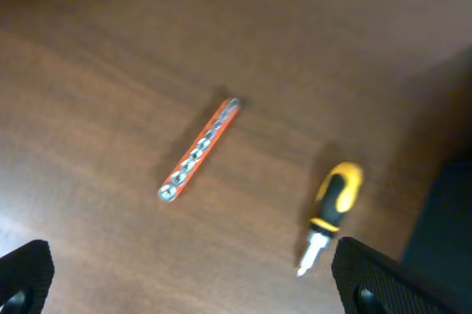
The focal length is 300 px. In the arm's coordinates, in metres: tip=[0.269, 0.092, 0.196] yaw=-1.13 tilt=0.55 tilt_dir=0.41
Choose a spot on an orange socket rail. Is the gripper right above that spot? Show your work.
Orange socket rail: pixel (177, 181)
Going straight down, the gripper lands at: (188, 202)
Error right in the picture ≈ -0.012 m
Error up in the picture ≈ 0.022 m
Picture right, in the arm's axes = (cos(yaw), sin(yaw)) = (cos(-1.13), sin(-1.13)) = (0.427, -0.904)
Picture up, in the arm's axes = (-sin(yaw), cos(yaw)) = (0.904, 0.427)
Move = error right · picture right + error up · picture up = -0.012 · (0.427, -0.904) + 0.022 · (0.904, 0.427) = (0.015, 0.020) m
Goal = tip + move = (0.269, 0.092) + (0.015, 0.020) = (0.284, 0.112) m
Distance to move = √(0.015² + 0.020²) = 0.025 m
Lined up (within 0.02 m)? 0.025 ≥ 0.02, so no
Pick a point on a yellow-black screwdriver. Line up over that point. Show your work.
Yellow-black screwdriver: pixel (339, 186)
Going straight down, the gripper lands at: (188, 202)
Error right in the picture ≈ 0.142 m
Error up in the picture ≈ 0.018 m
Picture right, in the arm's axes = (cos(yaw), sin(yaw)) = (cos(-1.13), sin(-1.13)) = (0.427, -0.904)
Picture up, in the arm's axes = (-sin(yaw), cos(yaw)) = (0.904, 0.427)
Move = error right · picture right + error up · picture up = 0.142 · (0.427, -0.904) + 0.018 · (0.904, 0.427) = (0.077, -0.121) m
Goal = tip + move = (0.269, 0.092) + (0.077, -0.121) = (0.346, -0.029) m
Distance to move = √(0.077² + (-0.121)²) = 0.143 m
Lined up to begin with (within 0.02 m)? 0.143 ≥ 0.02, so no
